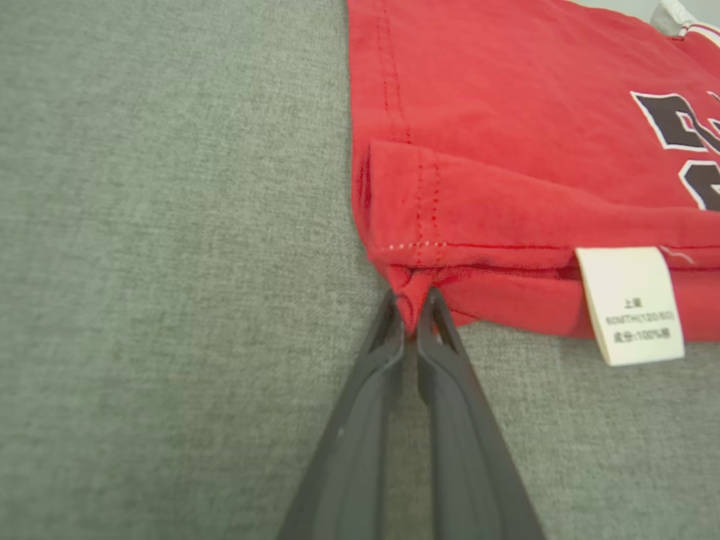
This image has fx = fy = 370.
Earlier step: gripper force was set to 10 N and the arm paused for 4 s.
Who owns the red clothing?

I can't tell who owns it from the photo.

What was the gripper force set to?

10 N

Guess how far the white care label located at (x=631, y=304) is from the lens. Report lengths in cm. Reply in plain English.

From the viewpoint of this photo, the white care label located at (x=631, y=304) is 8.6 centimetres away.

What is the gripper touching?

The gripper is pinching the edge of a red piece of fabric.

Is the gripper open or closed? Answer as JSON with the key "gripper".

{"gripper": "closed"}

